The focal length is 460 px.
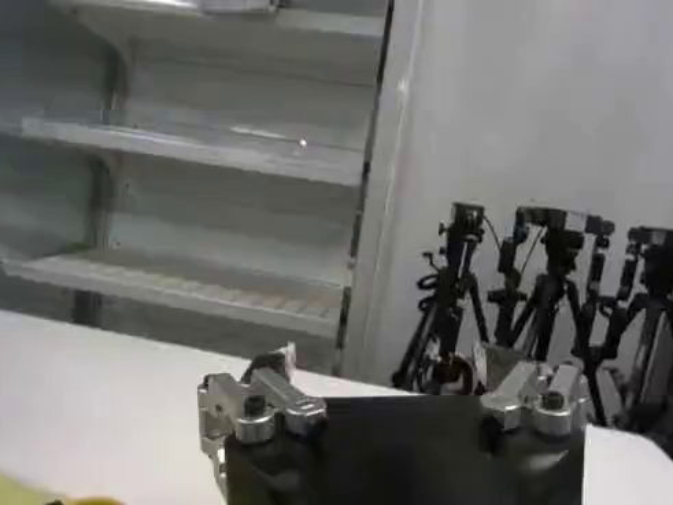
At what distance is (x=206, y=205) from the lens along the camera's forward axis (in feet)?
4.986

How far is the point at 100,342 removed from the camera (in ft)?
2.120

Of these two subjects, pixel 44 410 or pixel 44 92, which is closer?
pixel 44 410

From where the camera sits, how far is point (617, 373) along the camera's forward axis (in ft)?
4.021

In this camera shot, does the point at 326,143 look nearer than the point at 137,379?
No

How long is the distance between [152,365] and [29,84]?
104.7 cm

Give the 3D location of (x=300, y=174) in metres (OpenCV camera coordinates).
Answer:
(-0.082, -0.182, 1.092)

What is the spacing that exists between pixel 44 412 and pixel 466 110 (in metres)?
1.420

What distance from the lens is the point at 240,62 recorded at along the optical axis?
58.34 inches

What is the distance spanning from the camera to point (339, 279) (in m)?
1.458

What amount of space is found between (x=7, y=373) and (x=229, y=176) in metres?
1.034

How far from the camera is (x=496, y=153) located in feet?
4.945

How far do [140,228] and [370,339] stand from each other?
85.9 centimetres

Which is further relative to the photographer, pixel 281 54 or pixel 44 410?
pixel 281 54

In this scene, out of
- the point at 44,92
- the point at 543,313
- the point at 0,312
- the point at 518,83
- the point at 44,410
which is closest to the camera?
the point at 44,410

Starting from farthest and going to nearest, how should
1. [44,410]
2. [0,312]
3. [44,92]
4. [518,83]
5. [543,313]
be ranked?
[518,83]
[44,92]
[543,313]
[0,312]
[44,410]

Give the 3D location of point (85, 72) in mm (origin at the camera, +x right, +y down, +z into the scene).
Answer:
(-745, -537, 1429)

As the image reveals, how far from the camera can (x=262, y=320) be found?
1094 mm

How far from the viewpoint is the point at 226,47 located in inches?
52.80

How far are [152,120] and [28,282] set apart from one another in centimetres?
61.7

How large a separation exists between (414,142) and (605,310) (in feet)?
2.673

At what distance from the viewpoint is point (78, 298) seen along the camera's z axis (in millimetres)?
1567

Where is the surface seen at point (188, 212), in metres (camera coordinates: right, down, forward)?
(-0.479, -0.131, 1.535)
